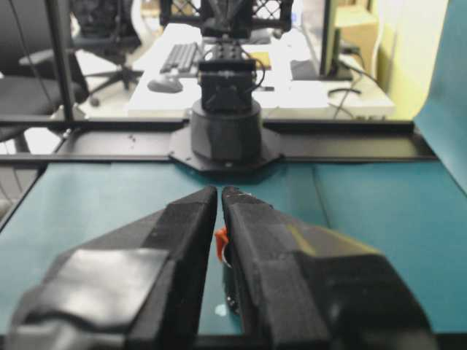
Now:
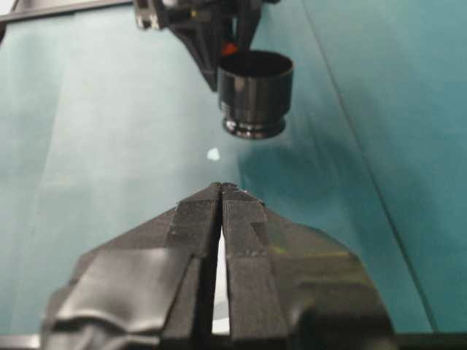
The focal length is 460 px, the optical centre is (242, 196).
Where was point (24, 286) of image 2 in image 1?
out of view
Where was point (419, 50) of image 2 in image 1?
[418, 239]
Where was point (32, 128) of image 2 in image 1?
[52, 258]
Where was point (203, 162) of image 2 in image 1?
[210, 316]
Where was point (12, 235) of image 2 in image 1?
out of view
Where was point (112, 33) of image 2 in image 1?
[141, 184]
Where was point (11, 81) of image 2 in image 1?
[42, 212]
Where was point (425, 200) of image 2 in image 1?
out of view
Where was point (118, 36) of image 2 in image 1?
[146, 187]
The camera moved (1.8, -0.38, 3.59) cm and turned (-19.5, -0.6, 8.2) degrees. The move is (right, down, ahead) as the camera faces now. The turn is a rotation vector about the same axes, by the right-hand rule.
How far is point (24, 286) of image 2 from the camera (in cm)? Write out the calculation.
In image 1: out of view, so can't triangulate
Estimated depth ~ 41.2 cm
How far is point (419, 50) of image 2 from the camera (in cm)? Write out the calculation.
In image 1: (418, 239)
Lens distortion: small
Corrected for the turn = (418, 239) rotated by (19.5, 0.6, -8.2) degrees = (423, 53)
Parallax in x = 423 - 419 = 4 px, too small to triangulate
Estimated depth ~ 60.6 cm
